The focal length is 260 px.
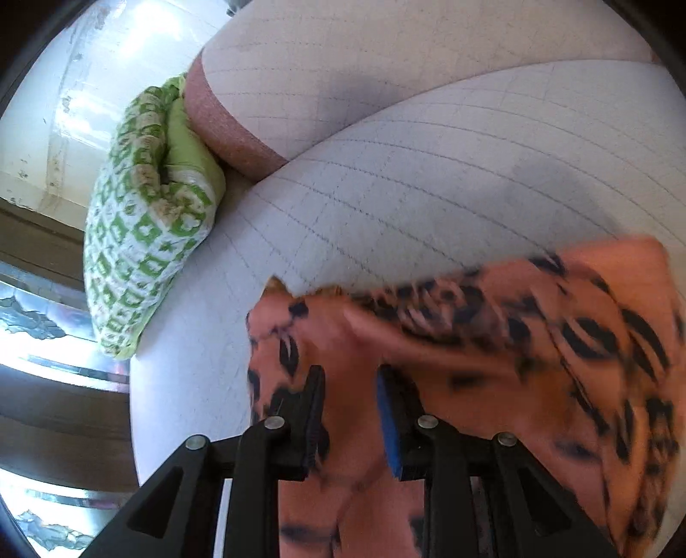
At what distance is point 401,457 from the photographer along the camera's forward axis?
0.211 feet

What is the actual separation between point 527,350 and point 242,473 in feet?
0.33

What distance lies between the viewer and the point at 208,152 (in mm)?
303

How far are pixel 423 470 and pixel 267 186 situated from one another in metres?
0.34

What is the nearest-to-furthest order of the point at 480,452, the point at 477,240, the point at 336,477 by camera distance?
the point at 480,452 → the point at 336,477 → the point at 477,240

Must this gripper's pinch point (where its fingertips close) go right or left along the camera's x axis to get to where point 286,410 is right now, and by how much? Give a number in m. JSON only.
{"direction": "left", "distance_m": 0.023}

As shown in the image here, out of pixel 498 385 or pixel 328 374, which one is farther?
pixel 328 374

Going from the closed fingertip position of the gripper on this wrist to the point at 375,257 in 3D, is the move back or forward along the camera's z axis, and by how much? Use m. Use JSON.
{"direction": "forward", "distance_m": 0.052}

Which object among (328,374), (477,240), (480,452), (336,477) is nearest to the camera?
(480,452)

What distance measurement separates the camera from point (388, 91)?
0.708 ft

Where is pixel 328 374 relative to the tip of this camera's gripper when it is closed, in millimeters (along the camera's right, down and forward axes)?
(-10, -5, -16)

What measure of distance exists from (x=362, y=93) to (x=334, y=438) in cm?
31.1

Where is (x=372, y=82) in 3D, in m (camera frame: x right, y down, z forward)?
(0.027, -0.235, 0.209)

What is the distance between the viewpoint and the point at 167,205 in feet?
0.86

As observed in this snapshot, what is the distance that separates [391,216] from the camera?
0.18 meters

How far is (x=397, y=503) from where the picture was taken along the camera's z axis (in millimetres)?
78

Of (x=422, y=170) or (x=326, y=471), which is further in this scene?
(x=422, y=170)

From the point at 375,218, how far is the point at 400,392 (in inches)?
5.56

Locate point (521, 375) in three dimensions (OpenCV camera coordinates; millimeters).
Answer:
(63, 27, 78)

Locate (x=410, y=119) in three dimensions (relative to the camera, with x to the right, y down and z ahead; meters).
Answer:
(0.061, -0.176, 0.206)

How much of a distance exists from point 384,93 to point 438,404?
29.4 cm

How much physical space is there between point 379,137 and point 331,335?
0.21 m

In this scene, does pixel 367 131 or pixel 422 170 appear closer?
pixel 422 170

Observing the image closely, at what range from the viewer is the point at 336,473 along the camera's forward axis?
94 mm

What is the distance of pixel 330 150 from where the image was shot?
0.841 feet

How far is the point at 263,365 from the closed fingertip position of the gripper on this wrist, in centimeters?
4.6

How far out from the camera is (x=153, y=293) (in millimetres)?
348
